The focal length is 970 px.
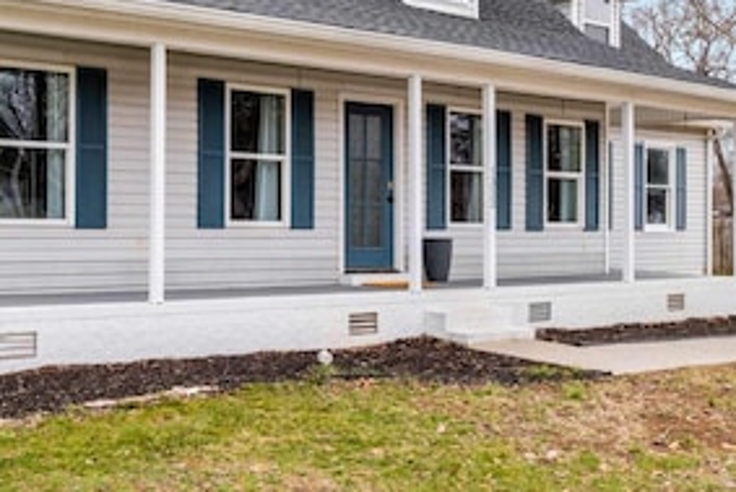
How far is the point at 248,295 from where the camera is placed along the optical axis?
9.28 meters

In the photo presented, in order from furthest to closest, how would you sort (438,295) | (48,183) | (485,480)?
(438,295)
(48,183)
(485,480)

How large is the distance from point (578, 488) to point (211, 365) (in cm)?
359

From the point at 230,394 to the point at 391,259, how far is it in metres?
4.92

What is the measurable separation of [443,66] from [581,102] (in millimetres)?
4157

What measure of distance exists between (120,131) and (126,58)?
71cm

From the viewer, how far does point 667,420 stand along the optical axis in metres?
7.32

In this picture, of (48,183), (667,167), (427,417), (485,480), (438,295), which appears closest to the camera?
(485,480)

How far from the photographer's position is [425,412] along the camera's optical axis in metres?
7.01

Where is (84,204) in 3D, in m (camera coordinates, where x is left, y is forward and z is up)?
(2.65, 8.83, 0.38)

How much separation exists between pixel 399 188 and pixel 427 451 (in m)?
6.15

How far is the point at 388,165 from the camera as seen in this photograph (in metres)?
11.8

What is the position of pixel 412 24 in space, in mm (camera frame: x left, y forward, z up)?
(-470, 10852, 2459)

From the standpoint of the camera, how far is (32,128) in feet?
27.8

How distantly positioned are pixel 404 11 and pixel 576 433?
20.4 ft

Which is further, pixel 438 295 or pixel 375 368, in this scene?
pixel 438 295

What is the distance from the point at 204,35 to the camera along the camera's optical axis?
8.34m

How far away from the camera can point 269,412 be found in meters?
6.69

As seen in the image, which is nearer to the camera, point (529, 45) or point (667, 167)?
point (529, 45)

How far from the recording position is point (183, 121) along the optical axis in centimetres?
958

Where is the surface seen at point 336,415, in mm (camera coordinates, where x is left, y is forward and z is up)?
(236, 6747, -1127)

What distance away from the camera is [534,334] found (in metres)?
11.0
